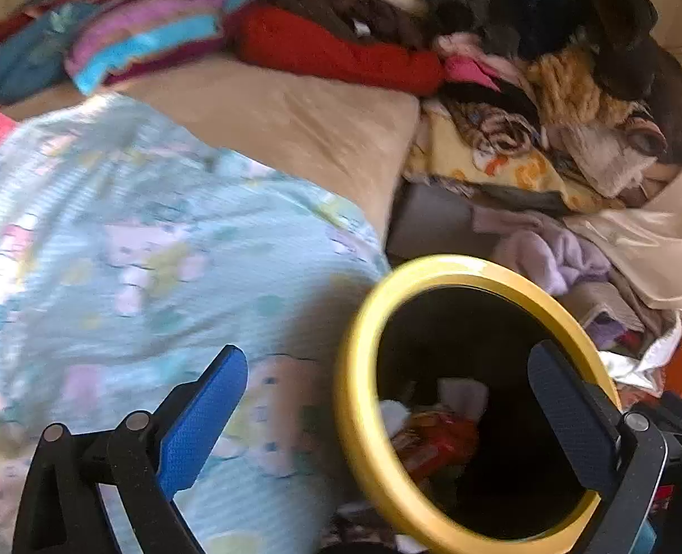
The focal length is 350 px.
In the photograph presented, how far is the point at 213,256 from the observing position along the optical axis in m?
0.280

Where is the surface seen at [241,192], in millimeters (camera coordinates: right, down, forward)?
(-101, -83, 327)

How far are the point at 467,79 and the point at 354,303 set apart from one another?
72.8 cm

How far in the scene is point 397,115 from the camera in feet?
2.192

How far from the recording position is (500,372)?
36.0cm

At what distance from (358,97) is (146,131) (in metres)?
0.434

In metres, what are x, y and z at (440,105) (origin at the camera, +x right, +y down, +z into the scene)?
(0.253, -0.450, 0.800)

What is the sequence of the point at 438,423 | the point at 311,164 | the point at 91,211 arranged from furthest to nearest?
the point at 311,164
the point at 438,423
the point at 91,211

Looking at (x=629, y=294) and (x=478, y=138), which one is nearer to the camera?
(x=629, y=294)

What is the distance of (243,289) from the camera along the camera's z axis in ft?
0.881

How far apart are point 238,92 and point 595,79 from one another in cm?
78.4

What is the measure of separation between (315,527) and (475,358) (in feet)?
0.863

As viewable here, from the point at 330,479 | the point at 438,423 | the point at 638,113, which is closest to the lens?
the point at 330,479

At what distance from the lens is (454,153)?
0.772 m

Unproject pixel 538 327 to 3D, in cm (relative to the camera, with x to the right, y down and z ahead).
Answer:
(20.4, 5.6, 31.5)

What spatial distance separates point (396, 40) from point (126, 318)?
0.891 metres

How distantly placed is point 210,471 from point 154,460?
0.140 meters

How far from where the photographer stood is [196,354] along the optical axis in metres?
0.226

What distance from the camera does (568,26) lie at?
0.531 metres

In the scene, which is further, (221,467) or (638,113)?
(638,113)

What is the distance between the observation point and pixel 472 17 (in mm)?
609

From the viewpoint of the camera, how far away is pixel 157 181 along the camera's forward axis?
1.051 feet

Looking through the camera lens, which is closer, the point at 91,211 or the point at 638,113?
the point at 91,211
